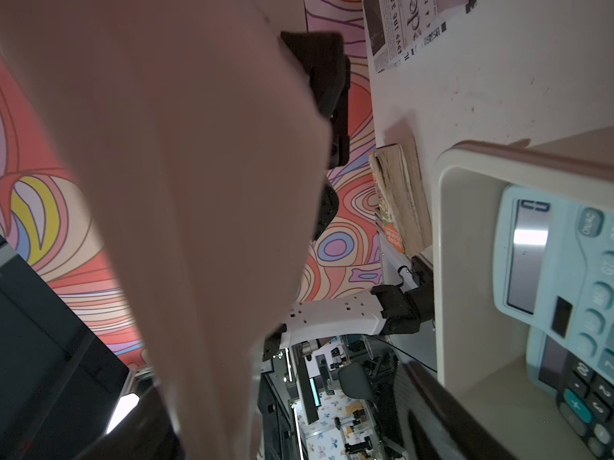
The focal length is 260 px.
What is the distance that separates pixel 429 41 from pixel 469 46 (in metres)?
0.075

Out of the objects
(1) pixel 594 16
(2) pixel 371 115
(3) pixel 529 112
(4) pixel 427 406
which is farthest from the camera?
(2) pixel 371 115

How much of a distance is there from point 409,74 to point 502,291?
0.349 meters

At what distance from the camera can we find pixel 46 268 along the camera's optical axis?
0.657 m

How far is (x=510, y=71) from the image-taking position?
265 millimetres

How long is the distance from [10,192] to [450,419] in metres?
0.877

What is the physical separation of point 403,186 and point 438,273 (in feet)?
0.903

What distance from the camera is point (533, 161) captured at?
11.9cm

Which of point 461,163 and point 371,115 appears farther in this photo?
point 371,115

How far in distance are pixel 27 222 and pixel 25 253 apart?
88 millimetres

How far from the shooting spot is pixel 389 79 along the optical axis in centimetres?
48.8

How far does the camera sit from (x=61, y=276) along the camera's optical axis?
67.2 centimetres

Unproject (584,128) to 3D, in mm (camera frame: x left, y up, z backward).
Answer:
(-231, 79, -220)

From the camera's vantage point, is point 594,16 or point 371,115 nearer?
point 594,16

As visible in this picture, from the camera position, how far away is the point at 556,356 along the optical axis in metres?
0.239

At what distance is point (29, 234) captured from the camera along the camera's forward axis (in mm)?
612

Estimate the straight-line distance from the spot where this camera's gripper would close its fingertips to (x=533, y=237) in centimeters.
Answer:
19.4

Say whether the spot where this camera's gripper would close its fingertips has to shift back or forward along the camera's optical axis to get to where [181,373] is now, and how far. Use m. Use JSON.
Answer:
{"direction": "back", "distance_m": 0.047}

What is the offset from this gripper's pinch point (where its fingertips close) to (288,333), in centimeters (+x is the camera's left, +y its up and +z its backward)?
(3.1, -11.1, -33.7)

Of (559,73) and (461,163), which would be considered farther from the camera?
(559,73)

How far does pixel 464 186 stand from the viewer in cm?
19.2

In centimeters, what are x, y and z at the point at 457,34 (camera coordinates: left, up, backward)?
(-18.1, 22.0, -31.3)

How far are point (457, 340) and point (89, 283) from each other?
2.846ft

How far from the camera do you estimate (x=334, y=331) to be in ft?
1.530

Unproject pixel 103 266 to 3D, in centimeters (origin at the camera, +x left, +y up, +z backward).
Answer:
(55.0, -9.2, -68.5)

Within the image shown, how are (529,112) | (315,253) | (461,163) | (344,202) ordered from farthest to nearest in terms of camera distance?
(315,253) → (344,202) → (529,112) → (461,163)

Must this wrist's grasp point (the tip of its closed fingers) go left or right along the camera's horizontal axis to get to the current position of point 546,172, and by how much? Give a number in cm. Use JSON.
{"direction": "right", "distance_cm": 10.5}
